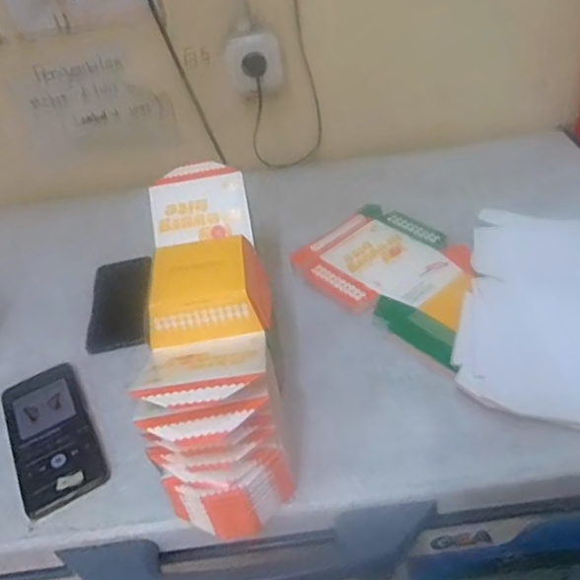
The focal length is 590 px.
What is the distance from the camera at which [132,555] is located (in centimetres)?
54.9

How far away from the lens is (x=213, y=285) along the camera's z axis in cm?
55.7

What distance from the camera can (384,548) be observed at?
21.40 inches

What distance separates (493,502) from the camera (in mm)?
557

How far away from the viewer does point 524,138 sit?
0.960m

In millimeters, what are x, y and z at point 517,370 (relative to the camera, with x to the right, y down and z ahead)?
(226, 79, 580)

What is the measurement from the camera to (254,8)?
84.8 cm

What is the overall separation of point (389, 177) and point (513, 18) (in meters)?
0.300

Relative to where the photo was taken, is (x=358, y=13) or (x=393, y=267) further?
(x=358, y=13)

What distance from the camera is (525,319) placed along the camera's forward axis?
62.7 centimetres

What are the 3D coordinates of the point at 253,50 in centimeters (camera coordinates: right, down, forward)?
(-5.1, -34.6, 83.4)

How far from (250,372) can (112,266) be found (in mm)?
434

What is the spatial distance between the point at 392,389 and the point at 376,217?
30.0 centimetres

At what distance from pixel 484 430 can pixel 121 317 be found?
17.83 inches

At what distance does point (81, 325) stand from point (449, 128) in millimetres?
655

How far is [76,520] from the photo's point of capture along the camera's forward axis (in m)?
0.561

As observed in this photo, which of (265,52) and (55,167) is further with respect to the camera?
(55,167)

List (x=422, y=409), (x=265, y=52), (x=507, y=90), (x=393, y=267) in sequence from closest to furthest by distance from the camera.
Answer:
(x=422, y=409) → (x=393, y=267) → (x=265, y=52) → (x=507, y=90)

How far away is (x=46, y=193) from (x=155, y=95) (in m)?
0.258

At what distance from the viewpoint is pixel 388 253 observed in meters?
0.750

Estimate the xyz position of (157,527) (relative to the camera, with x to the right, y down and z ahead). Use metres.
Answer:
(-0.121, 0.216, 0.551)

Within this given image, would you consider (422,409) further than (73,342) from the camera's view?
No

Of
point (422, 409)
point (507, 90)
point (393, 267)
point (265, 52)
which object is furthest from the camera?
point (507, 90)
